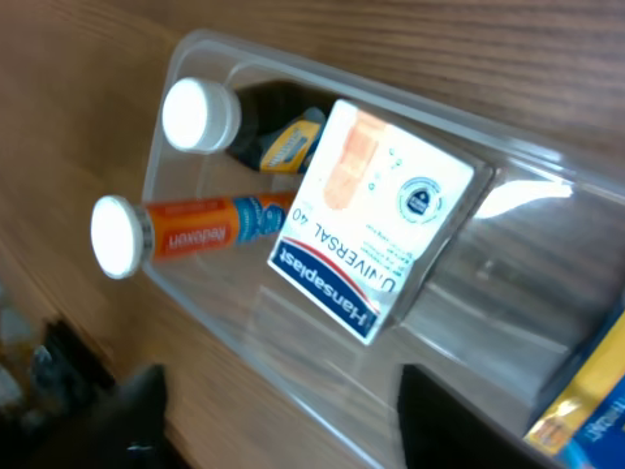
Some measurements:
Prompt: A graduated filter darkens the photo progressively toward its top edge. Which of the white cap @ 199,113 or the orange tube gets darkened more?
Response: the white cap

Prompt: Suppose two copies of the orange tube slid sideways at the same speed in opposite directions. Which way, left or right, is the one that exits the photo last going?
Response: right

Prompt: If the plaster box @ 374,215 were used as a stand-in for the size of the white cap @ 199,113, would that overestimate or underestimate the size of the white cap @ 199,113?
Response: overestimate

